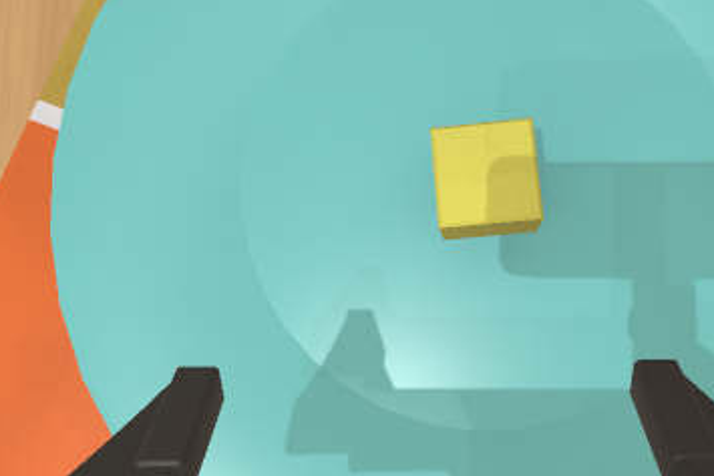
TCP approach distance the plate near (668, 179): 4.0 in
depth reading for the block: 7.7 in
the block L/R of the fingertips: Right
